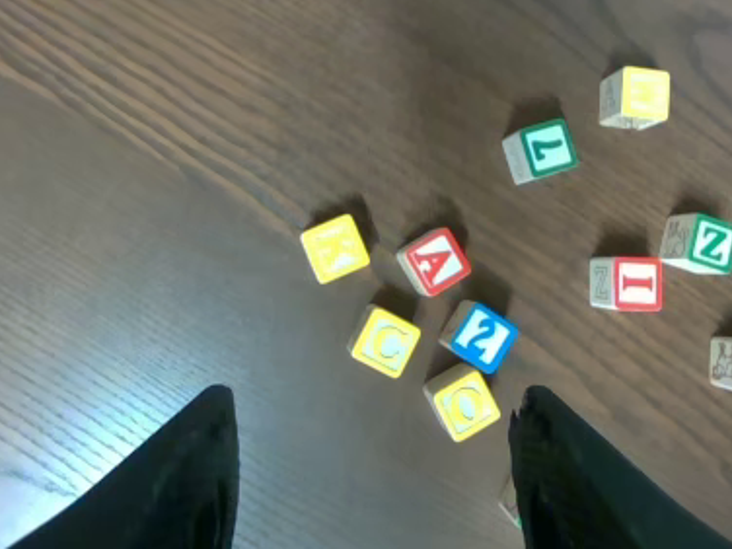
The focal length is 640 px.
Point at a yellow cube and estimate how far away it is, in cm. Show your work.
Position in the image: (333, 246)
Endpoints: (310, 259), (361, 238)
Apparent size = √((361 − 310)² + (259 − 238)²) = 55 px
Real size ≈ 3.0 cm
Depth = focal length × real size ÷ apparent size = 640 × 3.0 ÷ 55 = 34.9 cm
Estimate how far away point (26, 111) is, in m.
0.36
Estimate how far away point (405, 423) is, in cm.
37.3
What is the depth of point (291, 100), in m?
0.38
